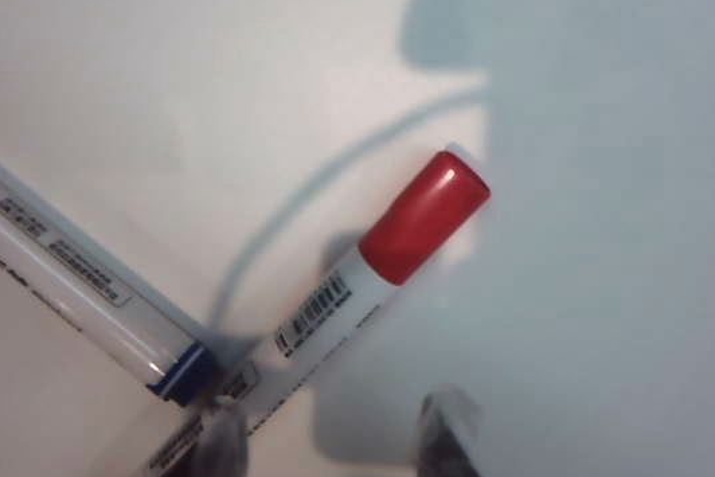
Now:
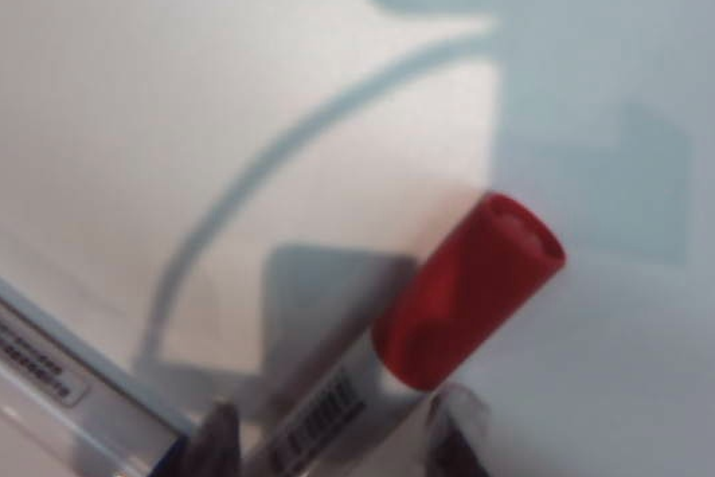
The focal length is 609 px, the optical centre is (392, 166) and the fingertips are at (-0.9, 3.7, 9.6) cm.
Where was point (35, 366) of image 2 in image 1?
[92, 275]
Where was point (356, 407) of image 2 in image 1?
[345, 296]
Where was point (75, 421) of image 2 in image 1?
[118, 318]
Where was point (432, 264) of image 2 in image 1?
[402, 196]
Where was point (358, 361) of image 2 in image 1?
[348, 264]
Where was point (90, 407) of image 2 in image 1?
[132, 310]
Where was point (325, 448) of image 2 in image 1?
[320, 326]
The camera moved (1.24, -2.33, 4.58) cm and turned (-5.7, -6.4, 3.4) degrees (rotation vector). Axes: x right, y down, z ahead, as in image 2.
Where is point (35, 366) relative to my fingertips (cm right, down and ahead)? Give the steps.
In image 1: (92, 275)
Lens distortion: small
Corrected for the turn = (92, 275) rotated by (5.7, 6.4, -3.4) degrees = (181, 224)
Parallax in x = 181 - 35 = 146 px
Pixels from centre = 181 - 392 = -211 px
Depth = (focal length × move right - pixels from centre × move ahead) / parallax = (609 × 1.24 - (-211) × 4.58) / 146 = (755.16 - (-966.38)) / 146 = 1721.54 / 146 = 11.8 cm
Right of the camera = (x - centre x) × depth / focal length = (35 - 392) × 11.8 / 609 = -6.9 cm
Down from the camera = (y - centre y) × depth / focal length = (366 - 166) × 11.8 / 609 = 3.9 cm
From the fingertips = (right, down, depth) - fingertips = (-6.9, 3.9, 11.8) - (-0.9, 3.7, 9.6) = (-6.0, 0.2, 2.2) cm
Between the fingers? no
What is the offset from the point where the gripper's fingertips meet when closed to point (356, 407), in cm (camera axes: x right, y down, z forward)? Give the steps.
In image 1: (345, 296)
Lens distortion: small
Corrected for the turn = (345, 296) rotated by (5.7, 6.4, -3.4) degrees = (419, 234)
Parallax in y = 234 - 407 = -173 px
Pixels from centre = 234 - 166 = 68 px
Depth = (focal length × move down - pixels from centre × move ahead) / parallax = (609 × (-2.33) - 68 × 4.58) / (-173) = (-1418.97 - 311.44) / (-173) = -1730.41 / (-173) = 10.0 cm
Right of the camera = (x - centre x) × depth / focal length = (356 - 392) × 10.0 / 609 = -0.6 cm
Down from the camera = (y - centre y) × depth / focal length = (407 - 166) × 10.0 / 609 = 4.0 cm
From the fingertips = (right, down, depth) - fingertips = (-0.6, 4.0, 10.0) - (-0.9, 3.7, 9.6) = (0.3, 0.3, 0.4) cm
Between the fingers? yes
